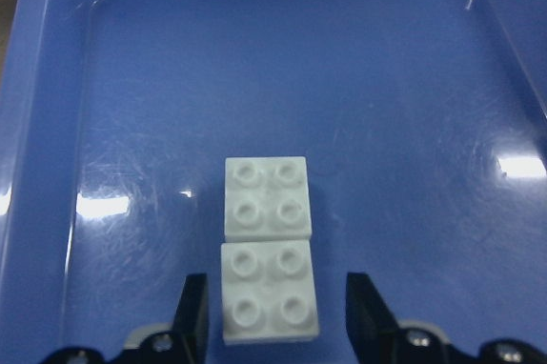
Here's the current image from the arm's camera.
The white block at pixel 266,276 sits 0.4 inches from the gripper's fingertips.
The blue tray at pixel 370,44 sits 5.5 inches from the gripper's fingertips.
